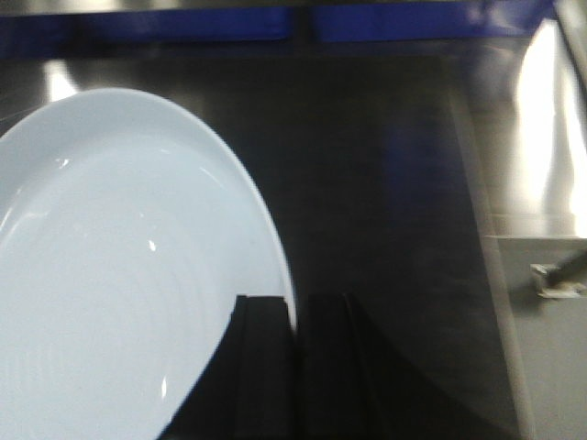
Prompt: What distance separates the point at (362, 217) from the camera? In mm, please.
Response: Around 299mm

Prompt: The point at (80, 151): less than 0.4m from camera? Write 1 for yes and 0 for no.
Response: 1

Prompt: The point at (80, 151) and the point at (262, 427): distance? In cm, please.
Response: Around 13.8cm

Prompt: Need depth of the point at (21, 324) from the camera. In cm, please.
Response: Around 16.7cm

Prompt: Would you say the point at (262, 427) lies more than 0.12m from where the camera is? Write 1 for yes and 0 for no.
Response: 0

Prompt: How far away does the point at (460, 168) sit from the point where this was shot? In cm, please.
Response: Around 31.3cm

